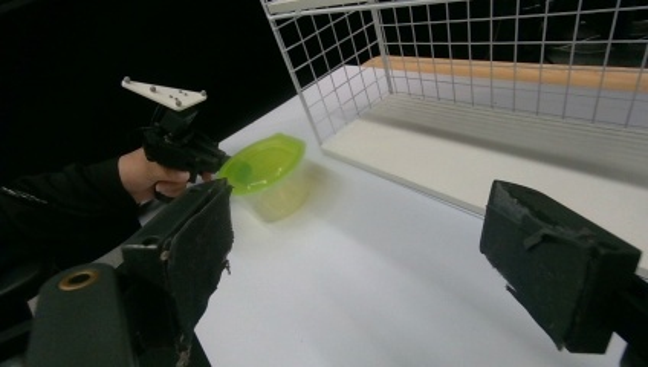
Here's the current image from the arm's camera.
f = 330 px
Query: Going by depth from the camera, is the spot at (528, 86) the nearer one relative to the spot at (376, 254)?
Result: No.
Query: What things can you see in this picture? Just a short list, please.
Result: Wire rack, plastic container, white table, a hand, black grippers
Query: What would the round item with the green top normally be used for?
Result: Storing food
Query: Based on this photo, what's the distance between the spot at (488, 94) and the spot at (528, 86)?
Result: The distance of the spot at (488, 94) from the spot at (528, 86) is about 1.9 inches.
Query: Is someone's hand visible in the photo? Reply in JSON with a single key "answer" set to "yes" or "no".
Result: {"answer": "yes"}
